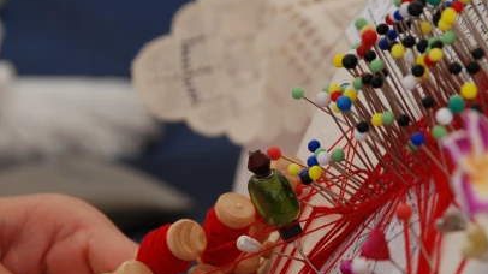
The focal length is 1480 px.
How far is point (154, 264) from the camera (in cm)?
45.0
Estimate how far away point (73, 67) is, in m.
1.000
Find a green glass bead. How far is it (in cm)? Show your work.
Pixel: (274, 198)
Edge pixels: (255, 177), (292, 221)
Span in the image = sqrt((292 - 255)**2 + (221 - 177)**2) = 57 px
Actual span ~ 1.7 cm
Distance = focal length * actual span / span in the image = 1480 * 1.7 / 57 = 44.1 cm
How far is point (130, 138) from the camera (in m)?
0.915
